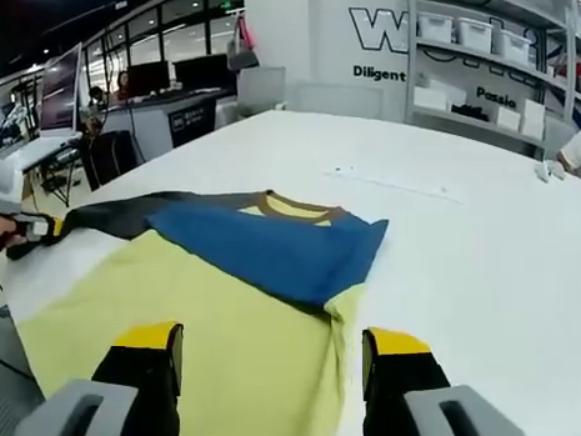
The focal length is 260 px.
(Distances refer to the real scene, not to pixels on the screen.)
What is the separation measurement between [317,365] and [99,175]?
2801 millimetres

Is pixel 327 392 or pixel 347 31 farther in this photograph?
pixel 347 31

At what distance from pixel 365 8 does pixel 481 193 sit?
2479 millimetres

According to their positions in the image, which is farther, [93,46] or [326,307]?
[93,46]

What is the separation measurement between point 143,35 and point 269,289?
201.00 inches

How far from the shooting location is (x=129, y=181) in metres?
0.522

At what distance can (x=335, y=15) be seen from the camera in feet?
6.719

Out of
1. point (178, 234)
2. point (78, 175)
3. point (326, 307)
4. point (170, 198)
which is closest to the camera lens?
point (326, 307)

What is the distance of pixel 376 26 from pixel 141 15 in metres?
3.970

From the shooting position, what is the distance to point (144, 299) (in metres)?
0.250

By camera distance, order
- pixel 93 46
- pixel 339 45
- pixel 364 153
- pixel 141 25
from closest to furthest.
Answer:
pixel 364 153
pixel 339 45
pixel 141 25
pixel 93 46

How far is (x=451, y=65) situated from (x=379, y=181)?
2.395 metres

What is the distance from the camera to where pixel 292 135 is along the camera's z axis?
30.44 inches

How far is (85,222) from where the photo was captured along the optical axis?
1.215ft

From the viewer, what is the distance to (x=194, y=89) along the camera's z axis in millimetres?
2553

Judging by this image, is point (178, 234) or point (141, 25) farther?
point (141, 25)

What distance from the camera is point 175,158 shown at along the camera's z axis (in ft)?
2.095

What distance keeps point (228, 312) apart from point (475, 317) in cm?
26.9

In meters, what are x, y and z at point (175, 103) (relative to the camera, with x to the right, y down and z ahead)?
(-0.952, -0.969, 1.915)

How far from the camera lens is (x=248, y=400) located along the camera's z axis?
17.1 centimetres

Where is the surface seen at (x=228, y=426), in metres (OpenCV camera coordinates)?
(-0.042, 0.159, 0.149)

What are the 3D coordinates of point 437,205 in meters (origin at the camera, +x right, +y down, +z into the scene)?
(0.266, -0.020, 0.422)

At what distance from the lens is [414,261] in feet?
1.008
